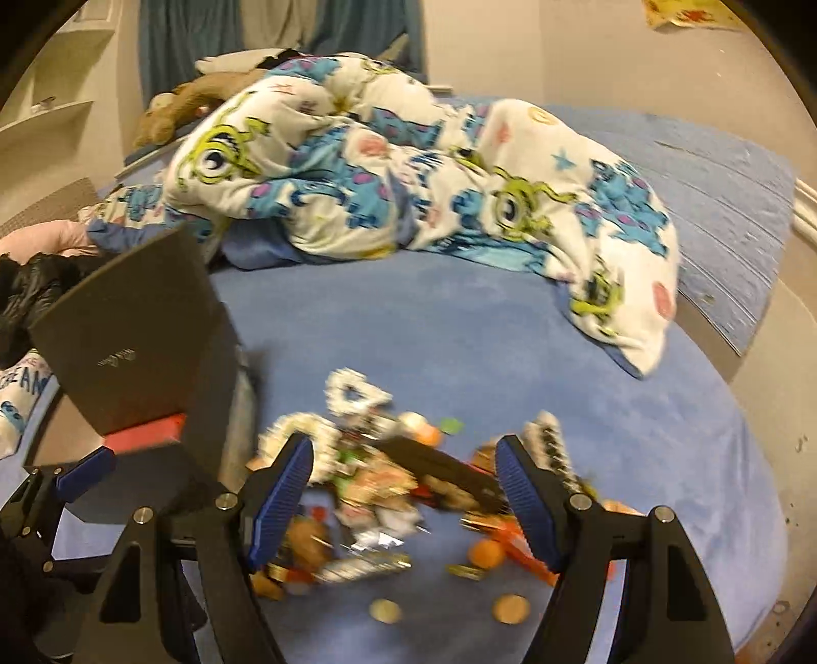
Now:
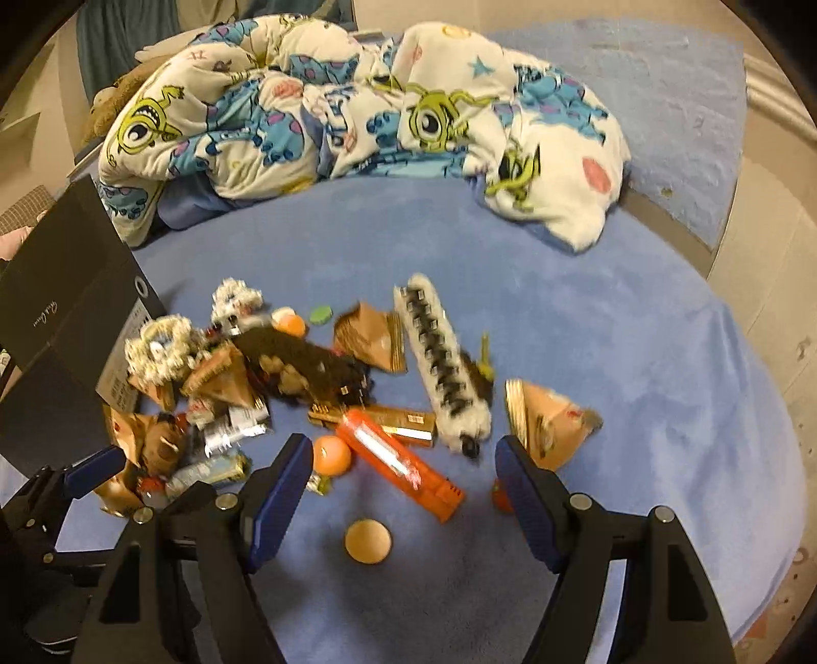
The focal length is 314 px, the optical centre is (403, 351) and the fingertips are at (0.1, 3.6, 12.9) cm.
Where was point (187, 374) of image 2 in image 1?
[335, 477]
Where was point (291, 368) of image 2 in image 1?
[464, 492]
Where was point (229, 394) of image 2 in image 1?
[386, 501]
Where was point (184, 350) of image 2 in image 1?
[333, 455]
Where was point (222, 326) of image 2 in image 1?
[362, 428]
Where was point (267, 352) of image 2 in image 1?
[434, 473]
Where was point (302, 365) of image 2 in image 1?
[470, 489]
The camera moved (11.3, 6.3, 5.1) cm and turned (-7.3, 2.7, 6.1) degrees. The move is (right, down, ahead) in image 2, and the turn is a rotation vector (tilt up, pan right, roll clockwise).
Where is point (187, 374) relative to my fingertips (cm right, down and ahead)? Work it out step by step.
In image 1: (335, 477)
Lens distortion: too large to triangulate
Depth by eye ≈ 20.7 cm
Right of the camera ≈ -17.2 cm
Down from the camera ≈ 1.8 cm
Offset = (right, down, depth) - fingertips = (-17.2, 1.8, 20.7) - (0.1, 3.6, 12.9) = (-17.3, -1.8, 7.8) cm
Between the fingers? no
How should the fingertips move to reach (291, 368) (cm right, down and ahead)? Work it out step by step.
In image 1: (464, 492)
Lens distortion: too large to triangulate
Depth by eye ≈ 18.1 cm
Right of the camera ≈ -6.8 cm
Down from the camera ≈ 1.0 cm
Offset = (right, down, depth) - fingertips = (-6.8, 1.0, 18.1) - (0.1, 3.6, 12.9) = (-6.9, -2.6, 5.2) cm
Between the fingers? no
